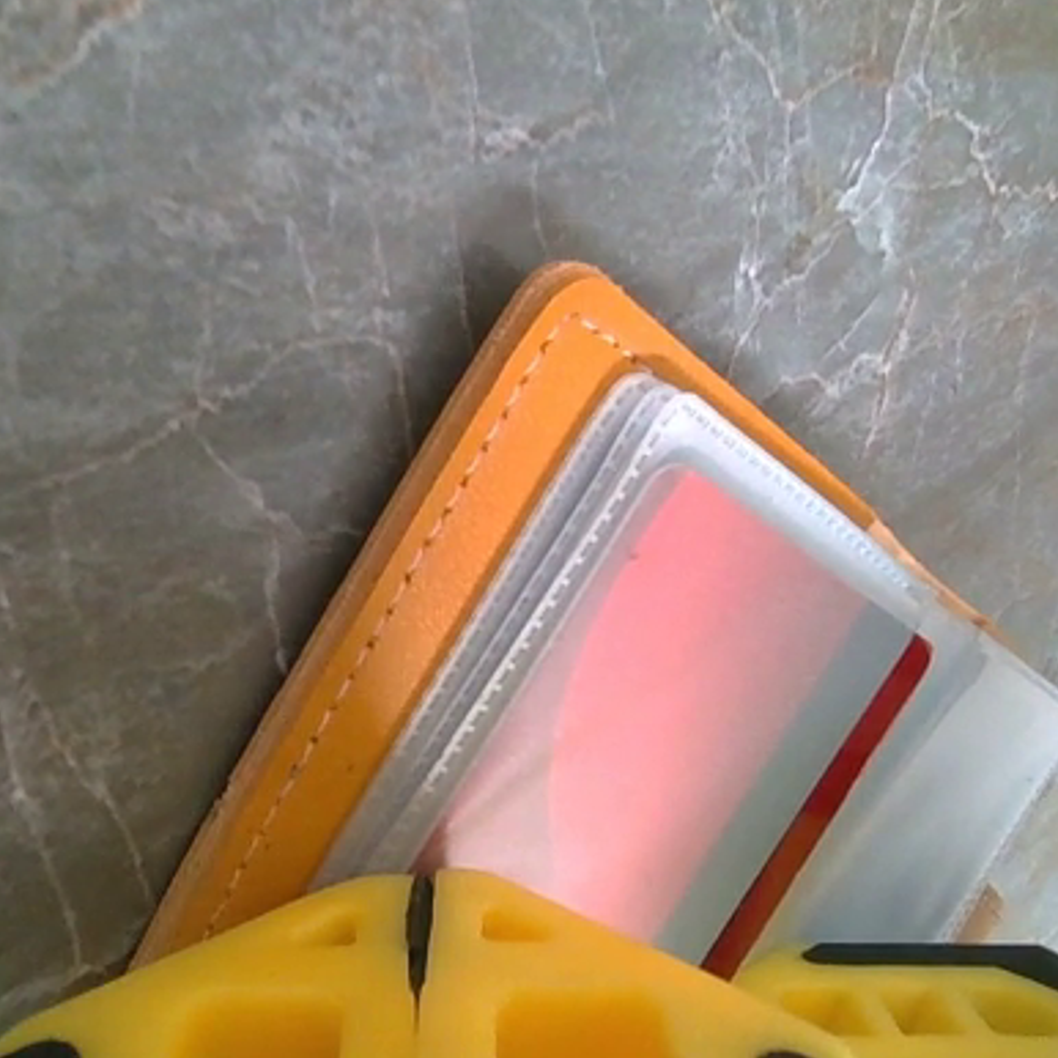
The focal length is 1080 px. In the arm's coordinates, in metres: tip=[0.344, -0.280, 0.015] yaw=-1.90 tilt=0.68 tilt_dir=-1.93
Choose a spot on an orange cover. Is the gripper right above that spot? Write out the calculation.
Orange cover: at (412, 555)
Where the gripper would land: (351, 870)
Offset right in the picture ≈ 0.004 m
Offset up in the picture ≈ 0.034 m
Picture right, in the arm's axes = (cos(yaw), sin(yaw)) = (cos(-1.90), sin(-1.90)) = (-0.323, -0.946)
Picture up, in the arm's axes = (-sin(yaw), cos(yaw)) = (0.946, -0.323)
Move = offset right * picture right + offset up * picture up = 0.004 * (-0.323, -0.946) + 0.034 * (0.946, -0.323) = (0.031, -0.015) m
Target = tip + move = (0.344, -0.280) + (0.031, -0.015) = (0.375, -0.295) m
Distance to move = sqrt(0.031^2 + (-0.015)^2) = 0.034 m
Lined up (within 0.02 m)? 0.034 >= 0.02, so no
